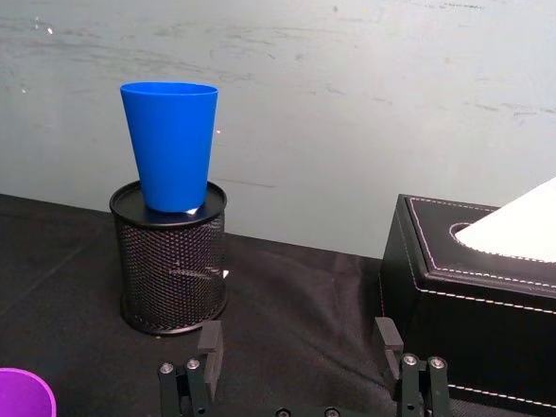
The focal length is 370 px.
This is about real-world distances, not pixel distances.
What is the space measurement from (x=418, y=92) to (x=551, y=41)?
0.572ft

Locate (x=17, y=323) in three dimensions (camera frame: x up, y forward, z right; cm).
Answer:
(-8.7, 27.5, -19.7)

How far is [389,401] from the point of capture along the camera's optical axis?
0.247m

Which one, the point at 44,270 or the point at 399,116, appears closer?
the point at 44,270

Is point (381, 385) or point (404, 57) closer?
point (381, 385)

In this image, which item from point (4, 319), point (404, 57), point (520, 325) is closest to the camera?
point (520, 325)

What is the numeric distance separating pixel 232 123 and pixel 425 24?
0.334 meters

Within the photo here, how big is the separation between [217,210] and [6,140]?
2.469 ft

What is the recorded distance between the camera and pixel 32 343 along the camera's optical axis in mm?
261

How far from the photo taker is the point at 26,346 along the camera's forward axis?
258mm

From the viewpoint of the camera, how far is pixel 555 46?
1.665 feet

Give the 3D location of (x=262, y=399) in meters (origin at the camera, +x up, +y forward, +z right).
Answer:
(-0.123, 0.239, -0.010)

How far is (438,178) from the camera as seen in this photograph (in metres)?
0.616

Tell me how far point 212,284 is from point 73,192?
650 mm

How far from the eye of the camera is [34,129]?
745 mm

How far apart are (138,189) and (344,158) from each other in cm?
41.8

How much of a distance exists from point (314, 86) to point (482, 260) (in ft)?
1.407

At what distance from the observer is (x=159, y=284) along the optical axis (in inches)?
10.22

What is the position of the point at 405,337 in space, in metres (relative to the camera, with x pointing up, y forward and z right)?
(-0.082, 0.238, 0.081)

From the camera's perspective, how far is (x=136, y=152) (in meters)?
0.243

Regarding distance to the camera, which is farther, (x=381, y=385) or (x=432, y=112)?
(x=432, y=112)

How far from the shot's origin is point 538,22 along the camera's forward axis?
1.638ft

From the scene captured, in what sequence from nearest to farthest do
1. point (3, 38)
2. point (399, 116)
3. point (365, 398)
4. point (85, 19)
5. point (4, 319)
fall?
1. point (365, 398)
2. point (4, 319)
3. point (399, 116)
4. point (85, 19)
5. point (3, 38)
